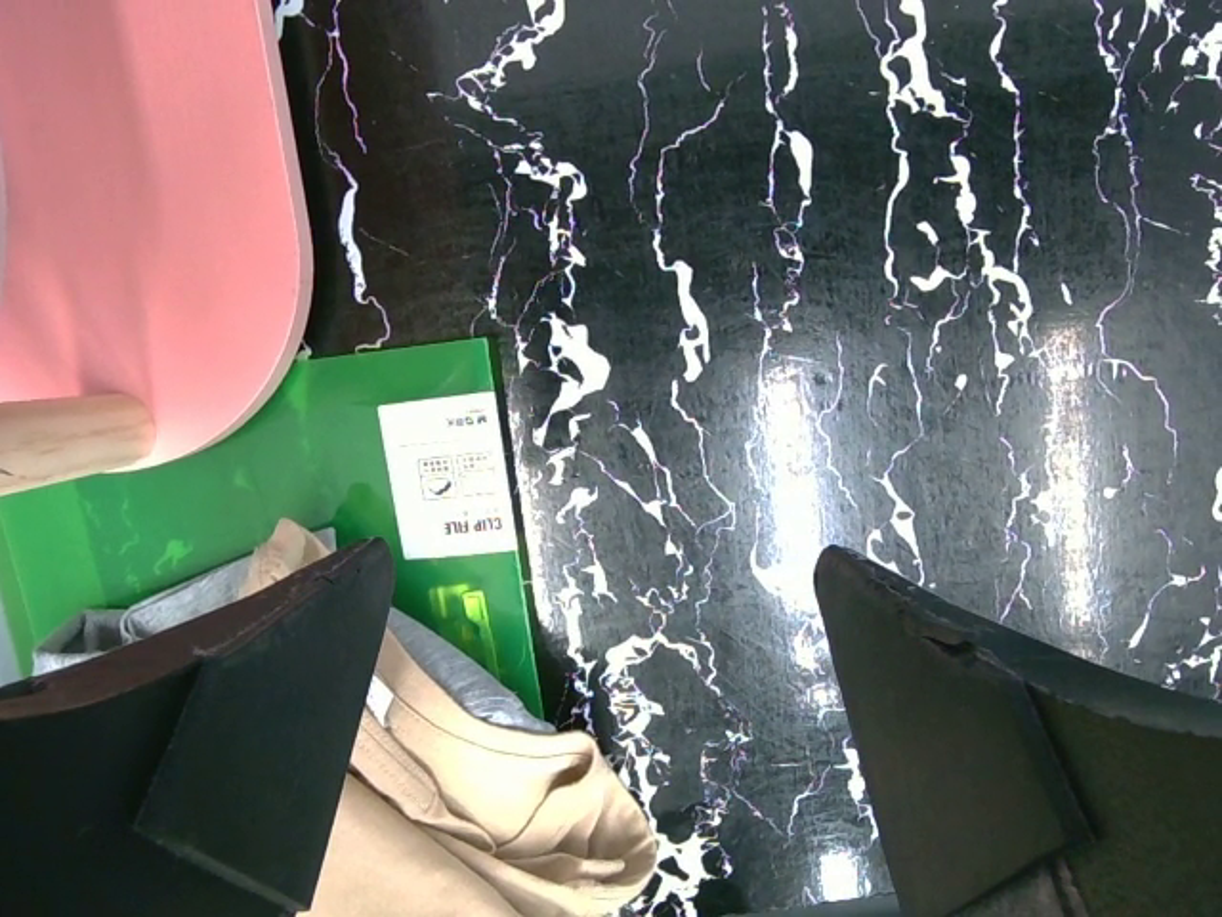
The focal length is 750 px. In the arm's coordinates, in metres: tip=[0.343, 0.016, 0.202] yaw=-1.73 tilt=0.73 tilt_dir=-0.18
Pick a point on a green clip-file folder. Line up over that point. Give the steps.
Green clip-file folder: pixel (411, 507)
Going straight down, the gripper lands at: (602, 451)
Error right in the picture ≈ -0.084 m
Error up in the picture ≈ -0.025 m
Picture right, in the arm's axes = (cos(yaw), sin(yaw)) = (cos(-1.73), sin(-1.73)) = (-0.159, -0.987)
Picture up, in the arm's axes = (-sin(yaw), cos(yaw)) = (0.987, -0.159)
Move = error right × picture right + error up × picture up = -0.084 × (-0.159, -0.987) + (-0.025) × (0.987, -0.159) = (-0.011, 0.087) m
New position = tip + move = (0.343, 0.016) + (-0.011, 0.087) = (0.332, 0.103) m
Length of the move = √((-0.011)² + 0.087²) = 0.088 m
Lined up already (within 0.02 m)? 0.088 ≥ 0.02, so no
